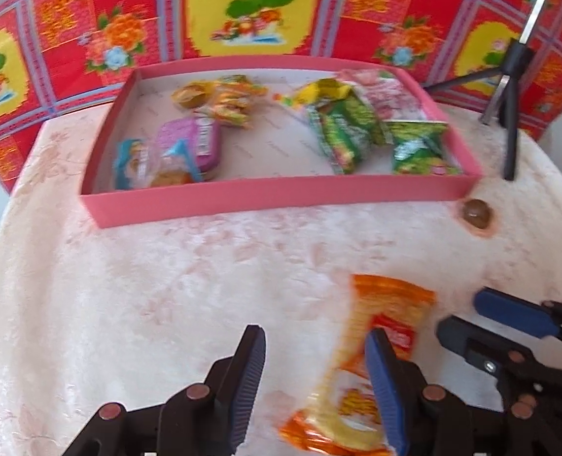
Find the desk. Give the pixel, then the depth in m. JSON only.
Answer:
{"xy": [153, 305], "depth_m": 0.149}

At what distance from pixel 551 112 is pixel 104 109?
63.5 centimetres

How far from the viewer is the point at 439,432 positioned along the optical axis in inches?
2.07

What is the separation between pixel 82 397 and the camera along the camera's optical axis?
0.374 ft

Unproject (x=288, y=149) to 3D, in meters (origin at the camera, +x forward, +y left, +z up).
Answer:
(0.225, -0.005, 0.060)

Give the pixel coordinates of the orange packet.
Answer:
[365,364]

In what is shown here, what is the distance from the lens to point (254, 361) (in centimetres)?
9.9

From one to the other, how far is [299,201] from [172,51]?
0.658 feet

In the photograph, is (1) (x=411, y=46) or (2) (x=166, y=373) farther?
(1) (x=411, y=46)

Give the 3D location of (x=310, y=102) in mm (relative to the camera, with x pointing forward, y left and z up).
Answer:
(211, -20, 94)

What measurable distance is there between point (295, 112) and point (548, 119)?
0.46 m

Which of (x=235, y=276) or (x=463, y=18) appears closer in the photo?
(x=235, y=276)

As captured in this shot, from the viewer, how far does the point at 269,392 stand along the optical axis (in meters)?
0.13

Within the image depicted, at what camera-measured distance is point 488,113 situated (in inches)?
10.69

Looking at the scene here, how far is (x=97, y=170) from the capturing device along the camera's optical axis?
17.6cm

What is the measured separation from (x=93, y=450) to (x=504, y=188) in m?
0.35

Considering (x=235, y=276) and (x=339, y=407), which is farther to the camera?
(x=235, y=276)

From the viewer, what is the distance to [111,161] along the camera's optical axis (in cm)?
19.7

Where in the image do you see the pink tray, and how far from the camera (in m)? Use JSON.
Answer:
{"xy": [276, 199], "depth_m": 0.183}

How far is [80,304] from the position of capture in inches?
5.66
